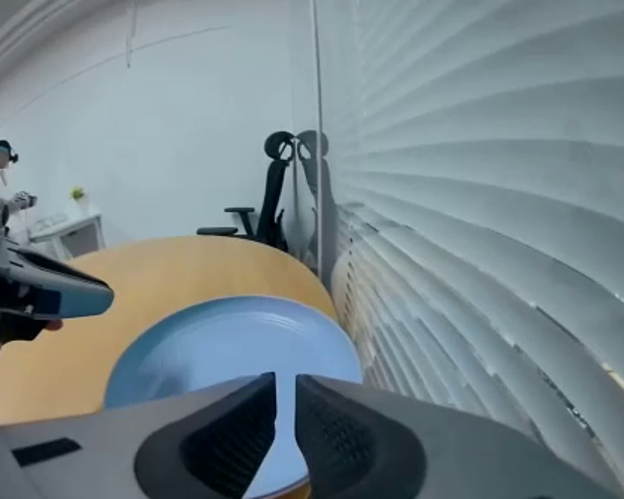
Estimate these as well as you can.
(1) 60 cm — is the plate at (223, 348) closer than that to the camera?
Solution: Yes.
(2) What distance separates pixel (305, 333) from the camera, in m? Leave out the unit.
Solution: 0.28
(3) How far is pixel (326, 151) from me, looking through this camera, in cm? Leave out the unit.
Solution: 44
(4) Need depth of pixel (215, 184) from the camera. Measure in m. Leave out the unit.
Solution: 1.72
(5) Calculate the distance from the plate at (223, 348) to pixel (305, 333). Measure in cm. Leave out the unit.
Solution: 11
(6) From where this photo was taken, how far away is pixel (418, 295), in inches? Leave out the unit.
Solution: 8
